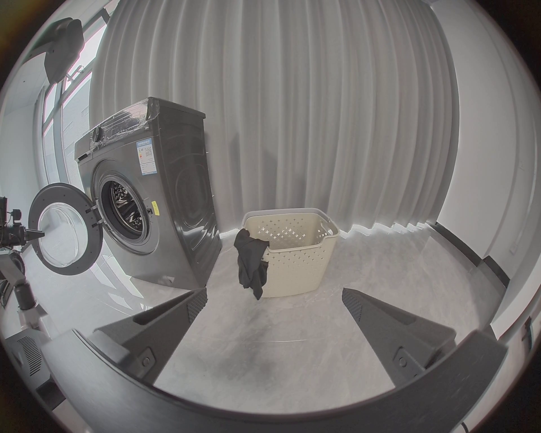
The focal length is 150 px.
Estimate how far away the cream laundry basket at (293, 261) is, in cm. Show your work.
Actual size ≈ 42.3 cm
Opposite edges: (288, 208), (297, 294)
Size in the image = √((297 - 288)² + (294 - 208)²) = 86 px
Depth = focal length · actual size / size in the image = 150 · 42.3 / 86 = 73.8 cm
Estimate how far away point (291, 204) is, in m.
1.029
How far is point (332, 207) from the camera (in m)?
1.039
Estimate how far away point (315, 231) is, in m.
0.747
